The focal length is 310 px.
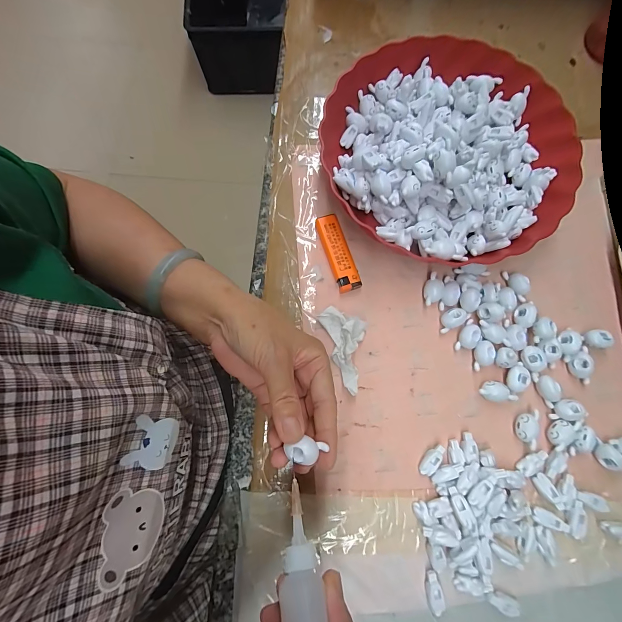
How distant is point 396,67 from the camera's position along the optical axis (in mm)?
333

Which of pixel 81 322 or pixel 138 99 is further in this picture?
pixel 138 99

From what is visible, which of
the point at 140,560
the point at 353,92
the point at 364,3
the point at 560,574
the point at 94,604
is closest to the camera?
the point at 94,604

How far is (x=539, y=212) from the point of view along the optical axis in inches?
12.03

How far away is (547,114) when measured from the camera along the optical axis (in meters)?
0.32

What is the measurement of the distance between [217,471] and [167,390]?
15.1cm

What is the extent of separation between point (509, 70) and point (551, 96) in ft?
0.17

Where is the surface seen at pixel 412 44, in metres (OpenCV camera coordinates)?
(0.107, -0.281, 0.324)

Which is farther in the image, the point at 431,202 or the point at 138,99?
the point at 138,99

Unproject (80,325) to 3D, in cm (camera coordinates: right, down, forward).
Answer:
(-13.5, 0.9, 18.1)

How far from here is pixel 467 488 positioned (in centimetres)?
25.6

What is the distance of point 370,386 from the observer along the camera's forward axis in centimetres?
28.9

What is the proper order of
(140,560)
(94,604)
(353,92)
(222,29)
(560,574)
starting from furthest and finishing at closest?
1. (222,29)
2. (353,92)
3. (560,574)
4. (140,560)
5. (94,604)

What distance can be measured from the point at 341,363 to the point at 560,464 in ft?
0.69

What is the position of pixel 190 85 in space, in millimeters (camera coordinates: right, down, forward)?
(-511, -956, 1308)

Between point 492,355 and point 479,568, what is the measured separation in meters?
0.17

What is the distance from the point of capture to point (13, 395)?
14.0cm

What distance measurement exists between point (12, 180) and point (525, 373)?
1.447 ft

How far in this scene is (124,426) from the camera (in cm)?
17.9

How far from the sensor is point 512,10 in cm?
40.1

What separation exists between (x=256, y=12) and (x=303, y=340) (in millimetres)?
1652

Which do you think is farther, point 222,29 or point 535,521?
point 222,29

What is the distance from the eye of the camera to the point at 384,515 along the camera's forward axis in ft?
0.87
